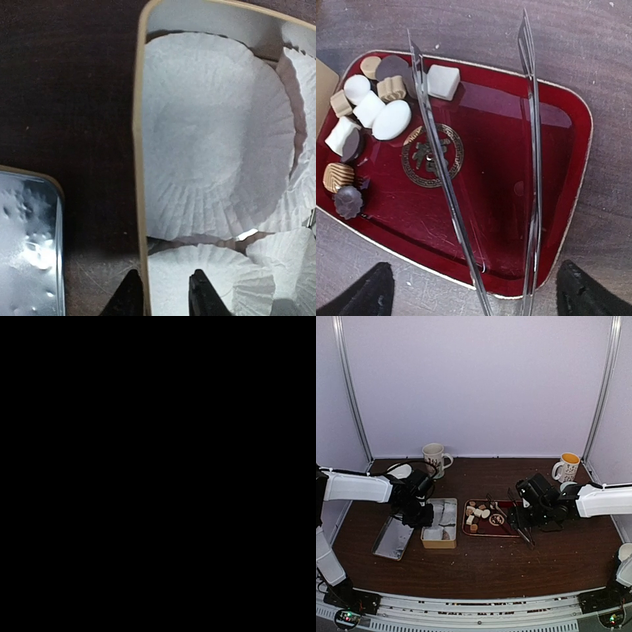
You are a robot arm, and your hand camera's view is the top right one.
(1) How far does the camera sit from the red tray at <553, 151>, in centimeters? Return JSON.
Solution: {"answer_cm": 17.3}
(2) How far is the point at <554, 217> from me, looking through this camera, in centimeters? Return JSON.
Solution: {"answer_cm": 16.3}
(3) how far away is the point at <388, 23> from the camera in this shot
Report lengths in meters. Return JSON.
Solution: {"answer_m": 0.229}
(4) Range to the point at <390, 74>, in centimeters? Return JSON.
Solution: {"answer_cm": 18.7}
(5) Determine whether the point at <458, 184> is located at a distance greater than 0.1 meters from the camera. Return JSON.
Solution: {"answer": true}
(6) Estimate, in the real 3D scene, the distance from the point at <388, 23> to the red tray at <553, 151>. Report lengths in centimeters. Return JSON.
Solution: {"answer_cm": 24.2}
